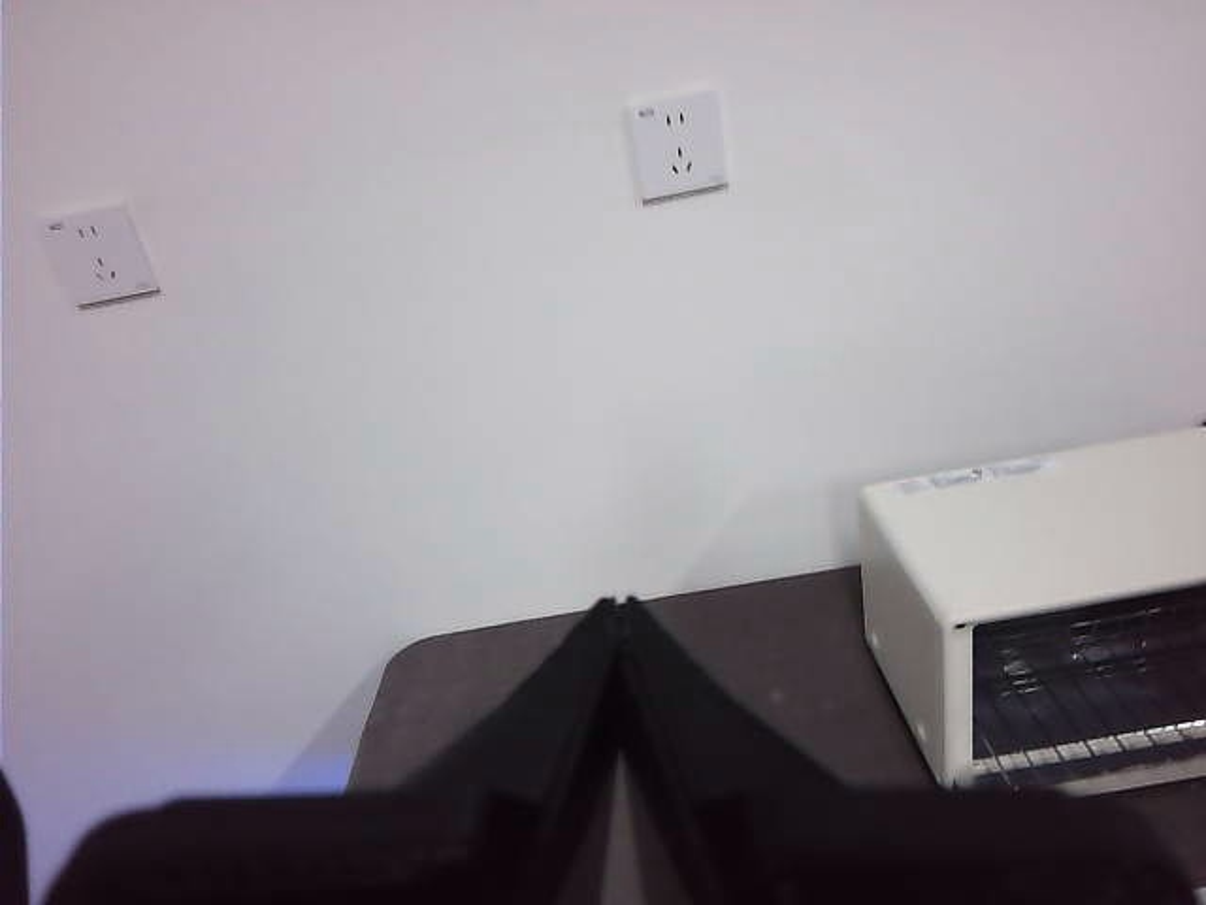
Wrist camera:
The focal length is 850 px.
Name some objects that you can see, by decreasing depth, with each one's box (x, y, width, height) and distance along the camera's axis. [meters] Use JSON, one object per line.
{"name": "white wall socket", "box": [43, 206, 117, 101], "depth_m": 0.839}
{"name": "white wall socket", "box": [627, 90, 102, 114], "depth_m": 0.819}
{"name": "white toaster oven", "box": [861, 428, 345, 366], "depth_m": 0.689}

